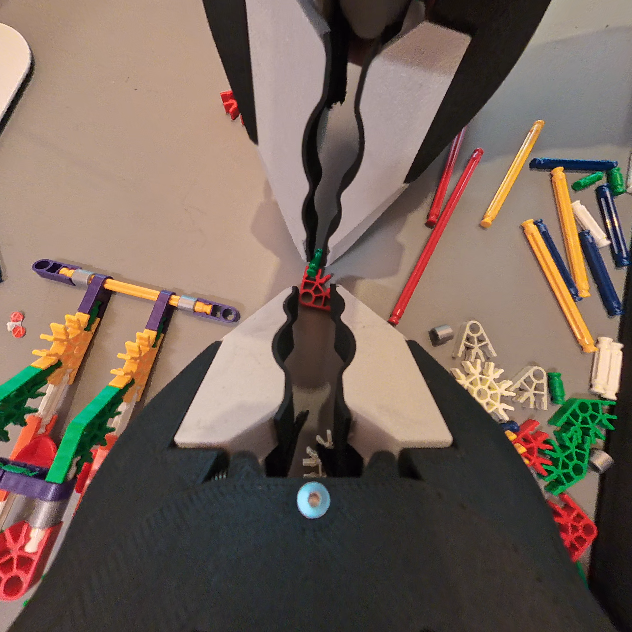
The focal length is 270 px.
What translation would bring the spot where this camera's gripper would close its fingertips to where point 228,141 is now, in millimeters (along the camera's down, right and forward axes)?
(-98, -57, 21)

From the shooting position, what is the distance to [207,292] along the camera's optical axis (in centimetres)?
15.7

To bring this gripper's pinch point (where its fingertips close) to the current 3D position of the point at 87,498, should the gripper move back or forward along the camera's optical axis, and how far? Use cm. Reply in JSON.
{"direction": "back", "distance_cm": 9.9}

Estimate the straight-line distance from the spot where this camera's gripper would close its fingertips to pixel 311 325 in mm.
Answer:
22

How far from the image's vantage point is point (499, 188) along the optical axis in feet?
0.56

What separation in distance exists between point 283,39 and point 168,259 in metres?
0.12

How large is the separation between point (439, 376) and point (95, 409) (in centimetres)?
13.7

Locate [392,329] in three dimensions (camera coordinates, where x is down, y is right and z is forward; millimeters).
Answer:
(5, 29, 100)

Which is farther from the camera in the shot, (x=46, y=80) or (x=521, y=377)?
(x=46, y=80)

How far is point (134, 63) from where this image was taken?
17.8 cm

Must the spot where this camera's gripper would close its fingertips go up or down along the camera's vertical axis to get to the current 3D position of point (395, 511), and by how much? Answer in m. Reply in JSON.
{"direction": "down", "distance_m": 0.051}

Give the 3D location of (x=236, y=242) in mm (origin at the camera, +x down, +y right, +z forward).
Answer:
(-45, -49, 162)

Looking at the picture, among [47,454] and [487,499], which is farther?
[47,454]

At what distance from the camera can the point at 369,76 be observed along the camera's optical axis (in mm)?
81

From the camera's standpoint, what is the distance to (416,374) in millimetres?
81

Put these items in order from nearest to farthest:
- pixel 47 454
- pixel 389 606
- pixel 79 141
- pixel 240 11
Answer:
1. pixel 389 606
2. pixel 240 11
3. pixel 47 454
4. pixel 79 141

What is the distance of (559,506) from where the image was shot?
0.473 feet

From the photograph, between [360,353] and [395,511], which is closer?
[395,511]

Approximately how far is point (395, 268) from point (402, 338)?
0.08 metres

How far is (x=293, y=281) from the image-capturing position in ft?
0.52

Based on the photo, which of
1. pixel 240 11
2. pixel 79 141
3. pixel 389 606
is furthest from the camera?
pixel 79 141

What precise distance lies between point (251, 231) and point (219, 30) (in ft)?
0.29

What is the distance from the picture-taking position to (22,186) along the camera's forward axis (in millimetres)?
161

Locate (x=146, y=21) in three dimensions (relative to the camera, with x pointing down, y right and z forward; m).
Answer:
(-0.204, -0.118, 0.184)

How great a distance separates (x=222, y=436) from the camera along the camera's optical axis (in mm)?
64

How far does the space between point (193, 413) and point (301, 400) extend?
0.09m

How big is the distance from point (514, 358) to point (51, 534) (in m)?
0.23
